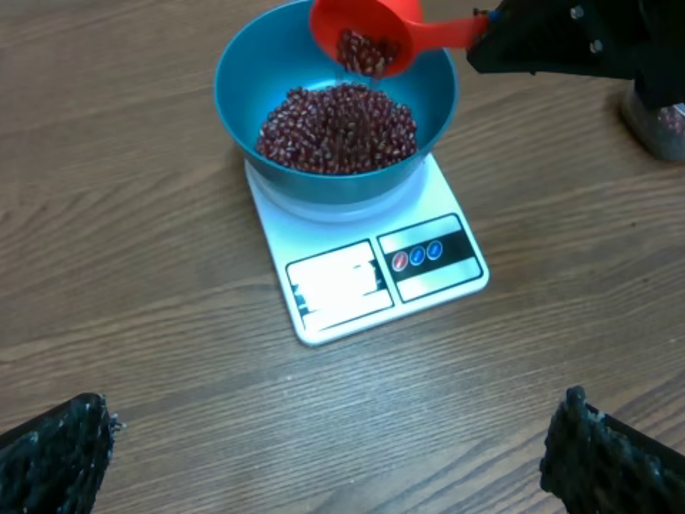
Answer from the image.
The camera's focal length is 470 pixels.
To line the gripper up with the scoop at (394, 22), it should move 3.1 cm to the right and 7.7 cm up.
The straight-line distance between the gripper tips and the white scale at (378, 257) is 26.2 cm.
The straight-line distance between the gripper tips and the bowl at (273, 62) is 33.7 cm.
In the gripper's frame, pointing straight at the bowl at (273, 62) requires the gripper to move up.
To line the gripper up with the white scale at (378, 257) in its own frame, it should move 3.1 cm to the right and 8.2 cm down.
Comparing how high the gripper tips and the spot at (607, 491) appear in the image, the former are higher.
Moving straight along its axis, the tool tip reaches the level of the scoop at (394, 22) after 20.9 cm.
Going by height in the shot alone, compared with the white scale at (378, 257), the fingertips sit lower.
